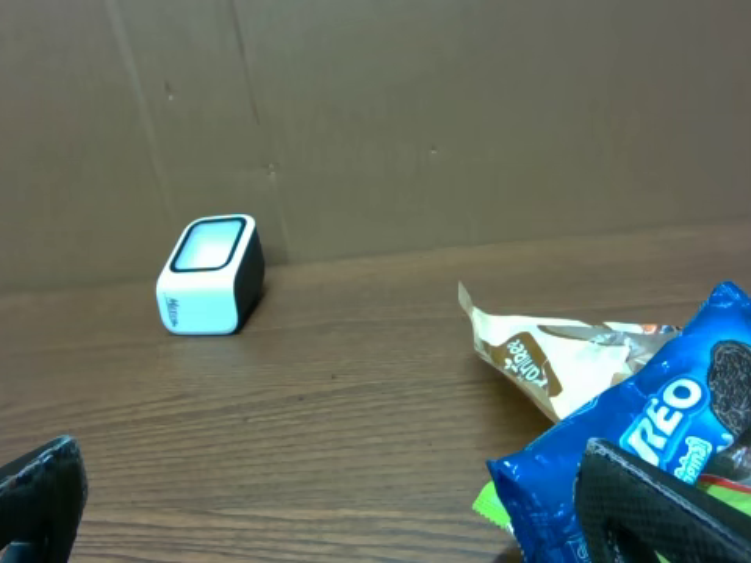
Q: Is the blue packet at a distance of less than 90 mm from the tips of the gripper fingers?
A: No
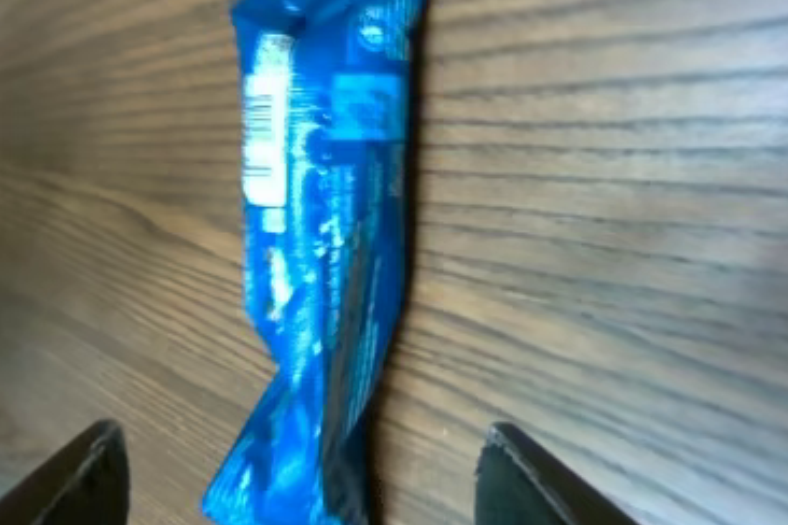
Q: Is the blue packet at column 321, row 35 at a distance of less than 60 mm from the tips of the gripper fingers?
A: No
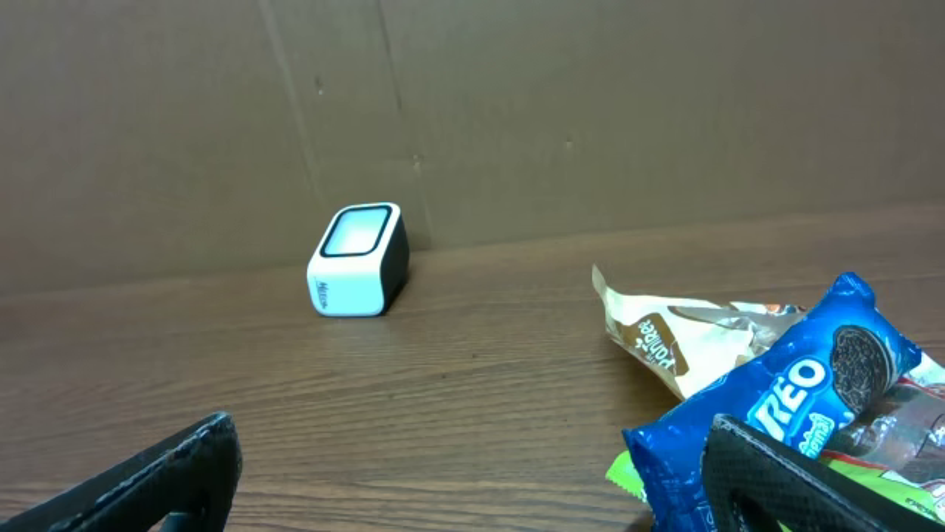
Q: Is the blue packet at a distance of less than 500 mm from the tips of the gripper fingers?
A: Yes
